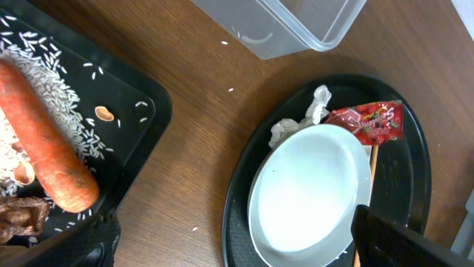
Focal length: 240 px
Q1. As a diptych made by cutting this image in two, which panel shows the part of the small black tray at (402, 184), right or left?
A1. Right.

Q2. Does dragging the red wrapper rightward take it away from the middle of the image?
A2. Yes.

Q3. Stitching this image onto the right end of a panorama, would the small black tray at (402, 184) sit nearer the stitch line than the far edge?
A3. No.

Q4. If a curtain were drawn across the photo starting from the right edge, would the red wrapper be hidden before the centre is?
A4. Yes.

